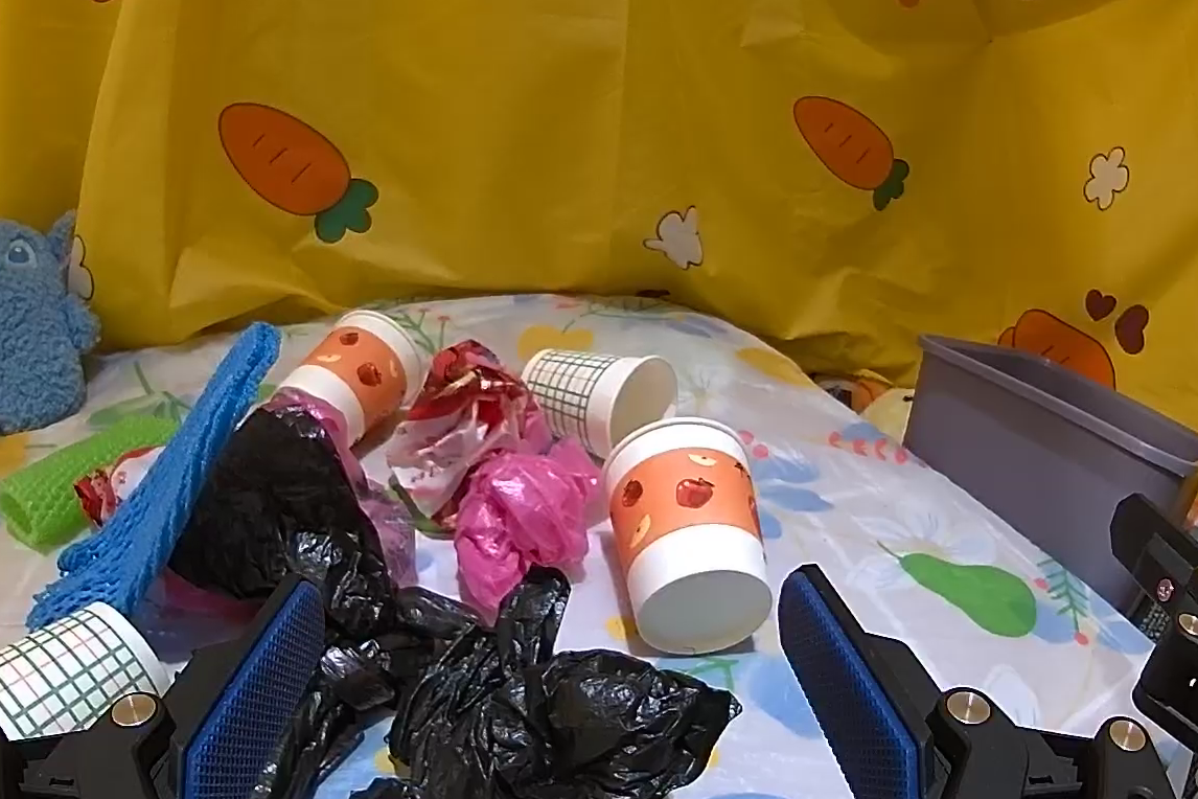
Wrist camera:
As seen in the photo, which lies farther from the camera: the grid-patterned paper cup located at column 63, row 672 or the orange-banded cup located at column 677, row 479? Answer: The orange-banded cup is the farther one.
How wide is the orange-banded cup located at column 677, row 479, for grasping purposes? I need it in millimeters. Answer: Around 57 mm, I'd say.
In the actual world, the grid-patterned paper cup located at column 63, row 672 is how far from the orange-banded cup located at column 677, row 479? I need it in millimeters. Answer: Around 231 mm, point to point.
